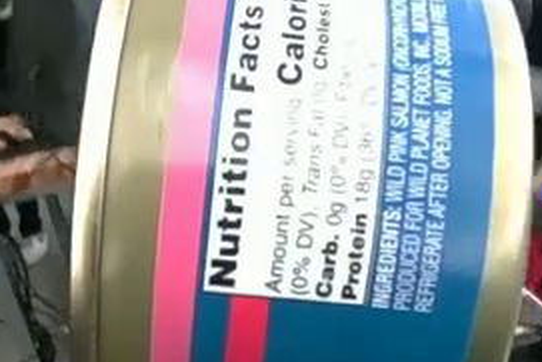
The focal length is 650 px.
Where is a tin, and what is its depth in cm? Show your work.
Pixel: (299, 257)
Edge pixels: (77, 204), (526, 230)
Size in pixels = sqrt((526 - 77)**2 + (230 - 204)**2) = 450 px
Physical size ~ 4.8 cm
Distance from the camera = focal length * physical size / size in pixels = 650 * 4.8 / 450 = 6.9 cm
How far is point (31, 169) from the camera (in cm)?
172.3
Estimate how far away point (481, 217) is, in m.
0.069
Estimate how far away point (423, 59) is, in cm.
7.2
